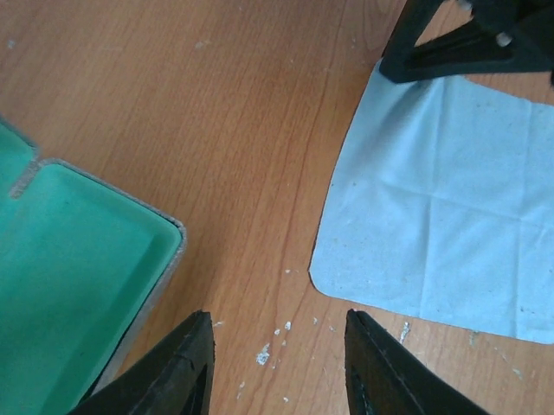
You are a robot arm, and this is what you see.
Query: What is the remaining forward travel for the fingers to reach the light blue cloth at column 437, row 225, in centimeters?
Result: The light blue cloth at column 437, row 225: 8.3 cm.
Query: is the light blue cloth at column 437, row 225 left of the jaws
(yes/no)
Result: no
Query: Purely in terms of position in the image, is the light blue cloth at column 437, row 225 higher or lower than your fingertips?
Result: In the image, the light blue cloth at column 437, row 225 appears higher than the fingertips.
